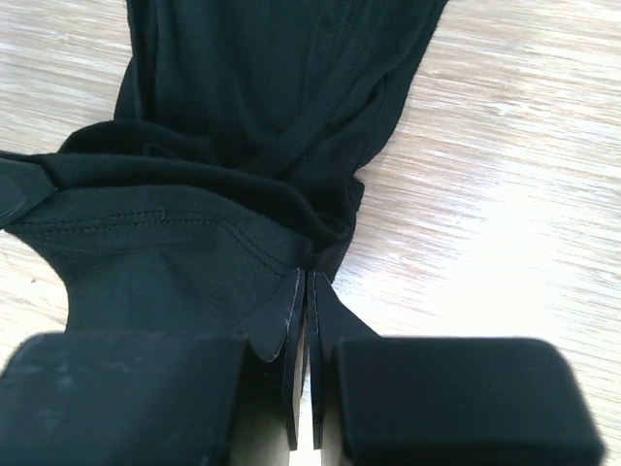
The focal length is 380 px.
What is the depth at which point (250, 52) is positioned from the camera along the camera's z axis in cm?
19.2

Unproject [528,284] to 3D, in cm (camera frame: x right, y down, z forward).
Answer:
(11.3, 2.7, 19.6)

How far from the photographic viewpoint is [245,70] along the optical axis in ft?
0.636

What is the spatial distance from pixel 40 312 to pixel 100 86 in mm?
166

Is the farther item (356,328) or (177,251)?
(177,251)

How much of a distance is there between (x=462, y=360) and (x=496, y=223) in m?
0.181

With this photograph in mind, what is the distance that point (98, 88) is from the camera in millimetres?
222

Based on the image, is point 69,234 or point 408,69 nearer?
point 69,234

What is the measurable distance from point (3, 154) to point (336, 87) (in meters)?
0.141

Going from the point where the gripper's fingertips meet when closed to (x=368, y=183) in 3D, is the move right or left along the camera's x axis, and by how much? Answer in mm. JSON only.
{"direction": "right", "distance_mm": 33}

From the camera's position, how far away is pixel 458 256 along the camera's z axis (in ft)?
0.658

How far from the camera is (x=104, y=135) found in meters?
0.170

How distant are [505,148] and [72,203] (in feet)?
0.646

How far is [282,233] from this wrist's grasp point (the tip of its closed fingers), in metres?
0.020

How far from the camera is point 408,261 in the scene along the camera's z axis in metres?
0.206

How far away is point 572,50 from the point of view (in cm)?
17.0

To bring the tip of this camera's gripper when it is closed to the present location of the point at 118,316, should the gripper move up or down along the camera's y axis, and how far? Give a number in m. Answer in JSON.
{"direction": "down", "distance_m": 0.022}

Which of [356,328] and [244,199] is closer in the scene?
[356,328]

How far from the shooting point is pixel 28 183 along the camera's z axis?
0.149 meters

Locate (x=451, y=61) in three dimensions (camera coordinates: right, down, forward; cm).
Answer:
(6.7, -8.2, 18.1)

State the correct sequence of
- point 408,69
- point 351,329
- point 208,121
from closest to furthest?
point 351,329
point 408,69
point 208,121

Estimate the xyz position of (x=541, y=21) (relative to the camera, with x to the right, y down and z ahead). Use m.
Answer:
(0.104, -0.095, 0.170)

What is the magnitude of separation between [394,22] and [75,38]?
18.1 centimetres

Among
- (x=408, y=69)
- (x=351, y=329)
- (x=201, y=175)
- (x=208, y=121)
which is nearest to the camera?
(x=351, y=329)

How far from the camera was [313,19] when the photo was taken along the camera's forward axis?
18.5 cm

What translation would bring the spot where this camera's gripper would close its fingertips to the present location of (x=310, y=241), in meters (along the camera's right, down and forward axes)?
(0.002, -0.014, 0.004)

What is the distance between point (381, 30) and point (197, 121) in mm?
103
